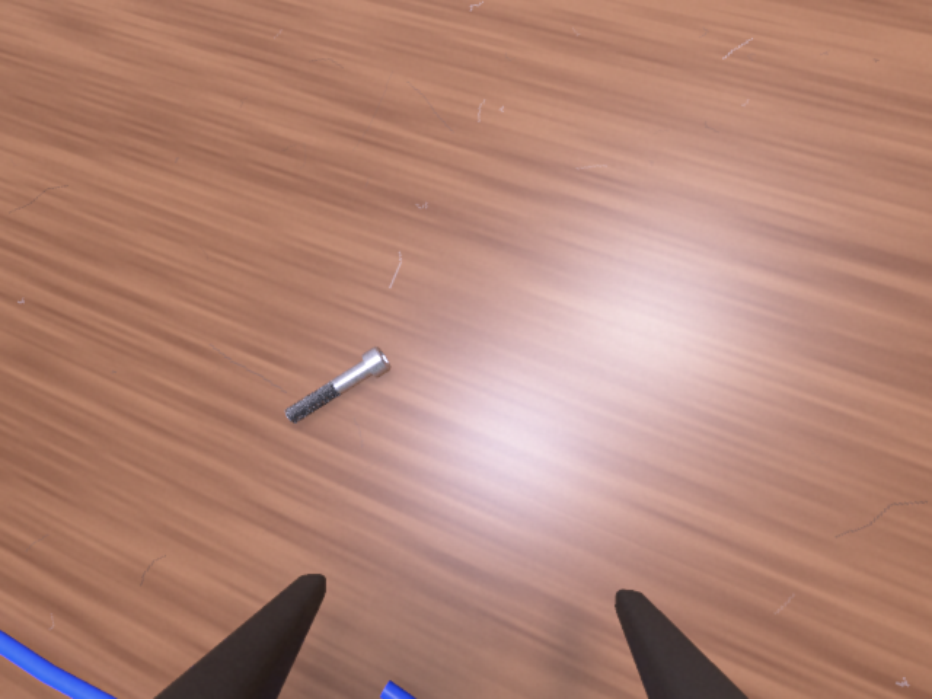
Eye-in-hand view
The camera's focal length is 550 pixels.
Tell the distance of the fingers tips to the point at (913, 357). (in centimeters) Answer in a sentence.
The distance separating the point at (913, 357) from the fingertips is 14.6 cm.
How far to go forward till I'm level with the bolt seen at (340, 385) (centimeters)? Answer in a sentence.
Along the gripper's pointing direction, the bolt seen at (340, 385) lies ahead of the fingertips by 6.3 cm.
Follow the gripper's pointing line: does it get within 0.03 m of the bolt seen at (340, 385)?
No
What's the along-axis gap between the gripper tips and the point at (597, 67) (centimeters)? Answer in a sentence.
Moving straight along its axis, the tool tip reaches the level of the point at (597, 67) after 9.5 cm.
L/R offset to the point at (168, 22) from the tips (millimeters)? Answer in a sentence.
I need to move sideways to line up with the point at (168, 22), and the move is 126 mm to the left.
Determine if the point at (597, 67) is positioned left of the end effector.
No
